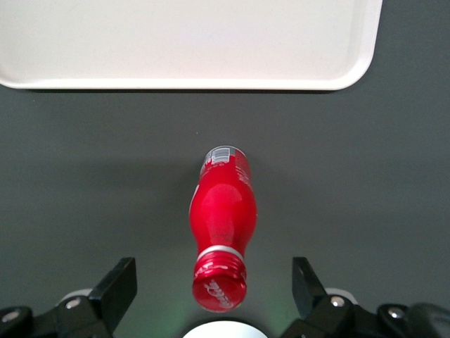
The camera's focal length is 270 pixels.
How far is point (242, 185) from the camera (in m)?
0.212
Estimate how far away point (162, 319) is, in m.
0.384
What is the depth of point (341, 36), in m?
0.262
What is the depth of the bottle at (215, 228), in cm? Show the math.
Actual size: about 4.5 cm
Edges: (190, 228), (254, 228)
Size in the image = 254 - 190 = 64 px
Distance from the camera = focal length * actual size / size in the image = 270 * 4.5 / 64 = 19.0 cm
